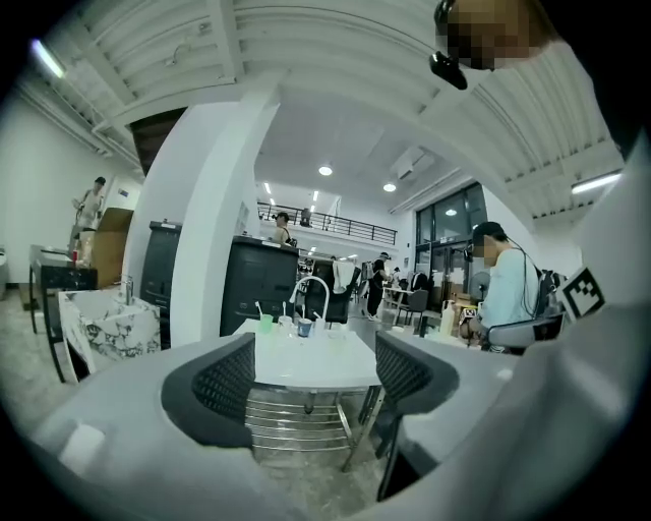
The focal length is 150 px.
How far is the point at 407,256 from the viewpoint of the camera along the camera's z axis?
20.343ft

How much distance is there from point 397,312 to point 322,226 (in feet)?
15.650

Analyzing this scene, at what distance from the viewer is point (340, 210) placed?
261.12 inches

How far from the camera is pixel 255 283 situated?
3.356 ft

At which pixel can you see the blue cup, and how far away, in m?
(304, 327), 0.818 m

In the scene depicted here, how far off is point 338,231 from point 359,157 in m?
3.130

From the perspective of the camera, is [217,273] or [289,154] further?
[289,154]

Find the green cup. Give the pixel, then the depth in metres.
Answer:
(267, 325), 0.778 metres

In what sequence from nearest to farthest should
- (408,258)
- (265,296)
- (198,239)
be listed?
1. (198,239)
2. (265,296)
3. (408,258)

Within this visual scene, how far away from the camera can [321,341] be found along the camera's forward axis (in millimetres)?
794

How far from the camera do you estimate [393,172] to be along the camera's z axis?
507.1 centimetres

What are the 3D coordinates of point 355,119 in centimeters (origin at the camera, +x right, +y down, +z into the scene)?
(94.7, -386.8, 337.5)

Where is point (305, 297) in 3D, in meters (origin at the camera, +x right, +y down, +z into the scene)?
(-0.152, 0.380, 1.432)

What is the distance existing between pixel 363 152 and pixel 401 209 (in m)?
3.203

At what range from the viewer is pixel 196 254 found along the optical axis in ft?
2.184

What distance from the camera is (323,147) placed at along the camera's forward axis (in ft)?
14.752

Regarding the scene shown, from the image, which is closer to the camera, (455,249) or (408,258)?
(455,249)

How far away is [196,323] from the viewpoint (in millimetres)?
636

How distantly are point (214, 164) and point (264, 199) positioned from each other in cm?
600.0
